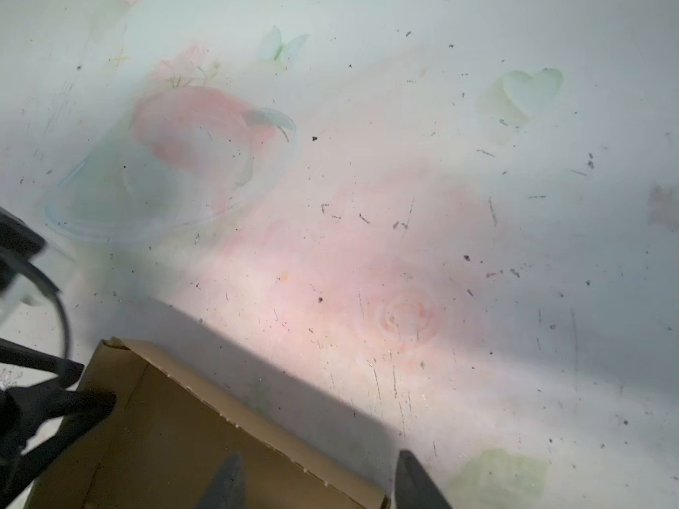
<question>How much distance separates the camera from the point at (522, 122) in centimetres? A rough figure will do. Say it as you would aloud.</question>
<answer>Twenty-three centimetres.</answer>
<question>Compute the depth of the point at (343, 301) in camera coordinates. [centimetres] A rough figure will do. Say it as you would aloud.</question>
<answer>Twenty-two centimetres.</answer>
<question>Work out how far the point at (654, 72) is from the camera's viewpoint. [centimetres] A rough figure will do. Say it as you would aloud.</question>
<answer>Twenty-two centimetres.</answer>
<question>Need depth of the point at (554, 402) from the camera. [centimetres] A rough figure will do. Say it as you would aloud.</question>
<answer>Eighteen centimetres.</answer>
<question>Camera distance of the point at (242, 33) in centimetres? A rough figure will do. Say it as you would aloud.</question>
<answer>Thirty-two centimetres.</answer>
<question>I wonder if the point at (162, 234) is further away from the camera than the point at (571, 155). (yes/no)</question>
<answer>Yes.</answer>
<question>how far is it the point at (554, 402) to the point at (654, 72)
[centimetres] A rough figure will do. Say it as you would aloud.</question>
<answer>Nineteen centimetres.</answer>
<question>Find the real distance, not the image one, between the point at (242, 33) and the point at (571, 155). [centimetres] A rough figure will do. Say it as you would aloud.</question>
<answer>Twenty-nine centimetres.</answer>
